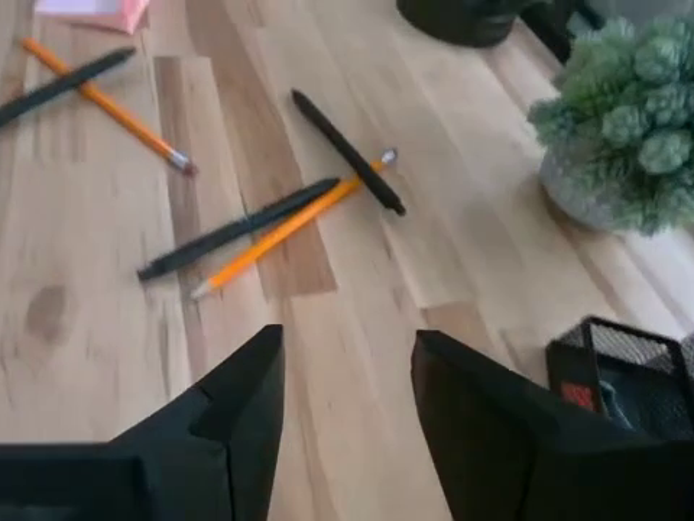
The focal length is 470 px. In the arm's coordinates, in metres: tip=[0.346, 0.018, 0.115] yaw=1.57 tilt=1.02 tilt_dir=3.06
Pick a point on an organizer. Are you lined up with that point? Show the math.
Organizer: at (636, 379)
Spot straight below the gripper: (296, 472)
Gap right in the picture ≈ 0.190 m
Gap up in the picture ≈ 0.053 m
Picture right, in the arm's axes = (cos(yaw), sin(yaw)) = (cos(1.57), sin(1.57)) = (0.001, 1.000)
Picture up, in the arm's axes = (-sin(yaw), cos(yaw)) = (-1.000, 0.001)
Move = gap right × picture right + gap up × picture up = 0.190 × (0.001, 1.000) + 0.053 × (-1.000, 0.001) = (-0.053, 0.190) m
Goal = tip + move = (0.346, 0.018) + (-0.053, 0.190) = (0.293, 0.208) m
Length of the move = √((-0.053)² + 0.190²) = 0.197 m
Lined up (within 0.02 m)? 0.197 ≥ 0.02, so no
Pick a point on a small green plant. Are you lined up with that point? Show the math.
Small green plant: at (648, 116)
Spot straight below the gripper: (296, 472)
Gap right in the picture ≈ 0.172 m
Gap up in the picture ≈ 0.157 m
Picture right, in the arm's axes = (cos(yaw), sin(yaw)) = (cos(1.57), sin(1.57)) = (0.001, 1.000)
Picture up, in the arm's axes = (-sin(yaw), cos(yaw)) = (-1.000, 0.001)
Move = gap right × picture right + gap up × picture up = 0.172 × (0.001, 1.000) + 0.157 × (-1.000, 0.001) = (-0.157, 0.172) m
Goal = tip + move = (0.346, 0.018) + (-0.157, 0.172) = (0.189, 0.190) m
Length of the move = √((-0.157)² + 0.172²) = 0.233 m
Lined up (within 0.02 m)? 0.233 ≥ 0.02, so no
